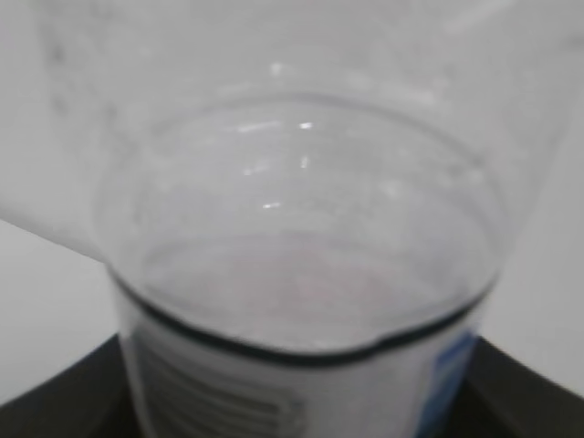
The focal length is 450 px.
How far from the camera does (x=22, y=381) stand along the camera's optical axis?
341mm

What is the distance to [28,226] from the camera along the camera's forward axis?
51.1cm

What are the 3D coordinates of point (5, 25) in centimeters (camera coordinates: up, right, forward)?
(15.4, -25.1, 39.0)

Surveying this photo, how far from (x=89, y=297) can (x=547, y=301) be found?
1.310 ft

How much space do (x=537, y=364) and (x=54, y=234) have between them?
49.9cm

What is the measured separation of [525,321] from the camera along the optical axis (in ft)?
1.19

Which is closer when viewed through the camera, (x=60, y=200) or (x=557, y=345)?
(x=557, y=345)

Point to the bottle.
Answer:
(301, 227)

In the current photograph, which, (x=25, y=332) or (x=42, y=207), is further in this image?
(x=42, y=207)

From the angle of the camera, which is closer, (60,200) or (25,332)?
(25,332)

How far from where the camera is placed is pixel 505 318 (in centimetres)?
36.6

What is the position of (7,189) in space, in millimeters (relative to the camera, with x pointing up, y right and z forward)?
(15, -313, 493)

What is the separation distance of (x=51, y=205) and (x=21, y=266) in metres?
0.07

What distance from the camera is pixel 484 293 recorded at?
355 mm

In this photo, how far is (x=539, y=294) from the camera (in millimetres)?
349

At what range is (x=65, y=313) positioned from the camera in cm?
40.8

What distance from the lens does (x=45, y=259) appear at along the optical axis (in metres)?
0.46

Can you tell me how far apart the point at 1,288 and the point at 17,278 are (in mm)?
18
